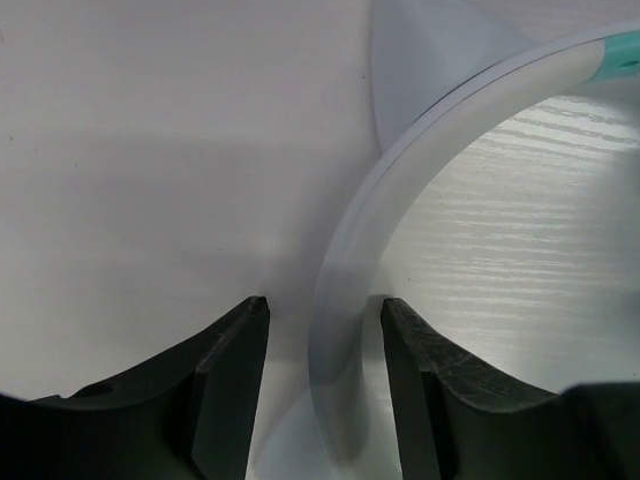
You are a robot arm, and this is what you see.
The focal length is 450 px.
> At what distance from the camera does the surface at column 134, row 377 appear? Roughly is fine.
Estimated at 3 in.
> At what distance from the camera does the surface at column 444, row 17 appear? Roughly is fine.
Estimated at 5 in.
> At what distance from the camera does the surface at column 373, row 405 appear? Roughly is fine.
Estimated at 6 in.
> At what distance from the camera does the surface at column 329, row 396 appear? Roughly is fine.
Estimated at 6 in.
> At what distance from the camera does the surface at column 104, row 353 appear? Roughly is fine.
Estimated at 6 in.
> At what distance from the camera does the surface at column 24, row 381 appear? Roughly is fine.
Estimated at 7 in.
